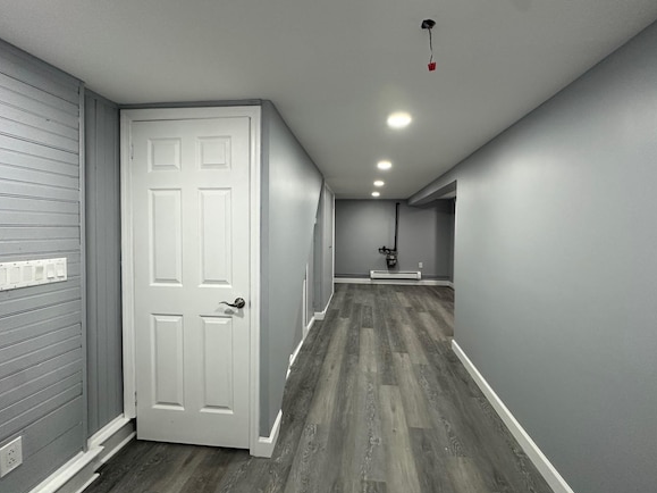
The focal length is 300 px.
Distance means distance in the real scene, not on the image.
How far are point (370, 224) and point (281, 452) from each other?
6.47 meters

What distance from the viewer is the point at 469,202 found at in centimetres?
320

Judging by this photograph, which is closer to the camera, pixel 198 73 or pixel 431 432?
pixel 198 73

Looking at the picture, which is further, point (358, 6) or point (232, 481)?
point (232, 481)

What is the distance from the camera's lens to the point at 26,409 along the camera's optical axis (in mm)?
1495

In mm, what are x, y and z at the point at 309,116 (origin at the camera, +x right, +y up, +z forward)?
(-134, 941, 2115)

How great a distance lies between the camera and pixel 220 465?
1.93m

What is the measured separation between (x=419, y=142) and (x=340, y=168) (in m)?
1.41

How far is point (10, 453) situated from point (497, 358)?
3.03 metres

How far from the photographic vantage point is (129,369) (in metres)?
2.11

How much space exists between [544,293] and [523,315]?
0.96ft

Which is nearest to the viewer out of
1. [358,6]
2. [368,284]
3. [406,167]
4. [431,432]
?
[358,6]

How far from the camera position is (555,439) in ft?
5.62

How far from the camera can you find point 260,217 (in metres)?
1.93

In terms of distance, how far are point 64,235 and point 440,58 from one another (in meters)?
2.13

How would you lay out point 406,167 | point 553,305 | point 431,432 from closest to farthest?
1. point 553,305
2. point 431,432
3. point 406,167

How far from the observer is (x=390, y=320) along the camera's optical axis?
500cm

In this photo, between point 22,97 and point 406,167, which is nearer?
point 22,97

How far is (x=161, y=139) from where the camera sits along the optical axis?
199 centimetres

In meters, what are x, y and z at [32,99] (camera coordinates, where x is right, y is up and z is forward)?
(-1.42, 0.71, 1.45)

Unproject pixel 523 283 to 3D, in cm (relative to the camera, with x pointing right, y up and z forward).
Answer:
(140, -26, 210)

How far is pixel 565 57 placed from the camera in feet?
4.32

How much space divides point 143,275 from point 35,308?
0.59 m
